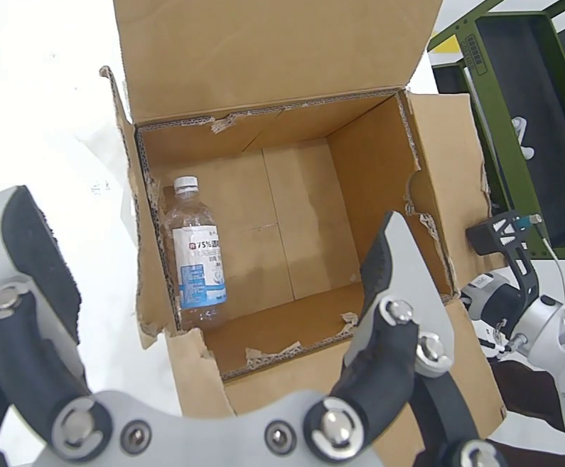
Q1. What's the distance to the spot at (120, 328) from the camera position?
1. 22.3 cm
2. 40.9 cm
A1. 2

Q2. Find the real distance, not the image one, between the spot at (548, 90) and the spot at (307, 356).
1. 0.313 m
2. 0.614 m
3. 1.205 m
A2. 3

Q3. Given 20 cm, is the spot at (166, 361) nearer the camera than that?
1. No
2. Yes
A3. 1

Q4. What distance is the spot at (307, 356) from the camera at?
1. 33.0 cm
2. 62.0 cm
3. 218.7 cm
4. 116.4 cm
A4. 1

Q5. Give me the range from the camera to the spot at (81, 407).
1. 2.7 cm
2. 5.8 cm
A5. 2

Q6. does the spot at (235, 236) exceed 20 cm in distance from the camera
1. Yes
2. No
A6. 1

